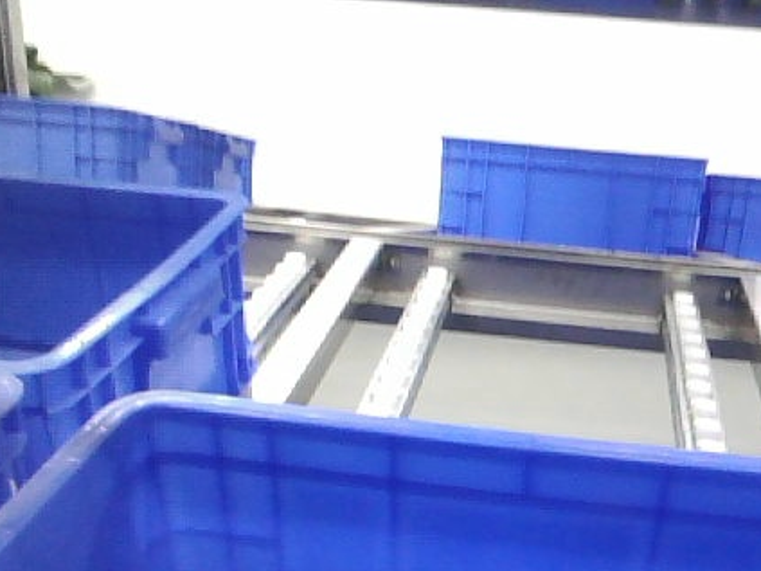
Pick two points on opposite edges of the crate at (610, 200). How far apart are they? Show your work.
True size ≈ 39.4 cm
Edge pixels: (441, 186), (699, 208)
Size in pixels = √((699 − 441)² + (208 − 186)²) = 259 px
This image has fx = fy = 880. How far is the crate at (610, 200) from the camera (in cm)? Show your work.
Depth = focal length × true size / size in pixels = 880 × 39.4 / 259 = 133.9 cm
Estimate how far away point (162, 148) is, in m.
1.552
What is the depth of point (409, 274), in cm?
106.4
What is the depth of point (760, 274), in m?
1.036
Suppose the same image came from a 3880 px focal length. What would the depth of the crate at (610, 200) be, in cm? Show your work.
Depth = focal length × true size / size in pixels = 3880 × 39.4 / 259 = 590.2 cm
